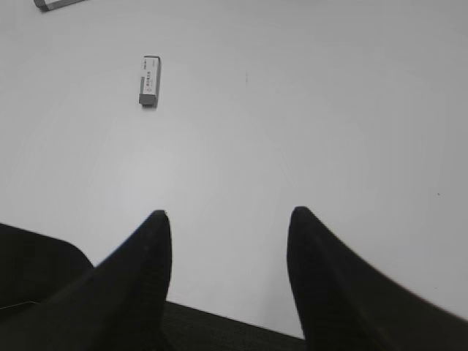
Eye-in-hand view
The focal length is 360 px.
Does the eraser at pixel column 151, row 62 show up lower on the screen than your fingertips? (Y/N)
N

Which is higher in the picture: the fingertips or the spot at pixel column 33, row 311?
the fingertips

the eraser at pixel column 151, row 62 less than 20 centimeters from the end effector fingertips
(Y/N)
N

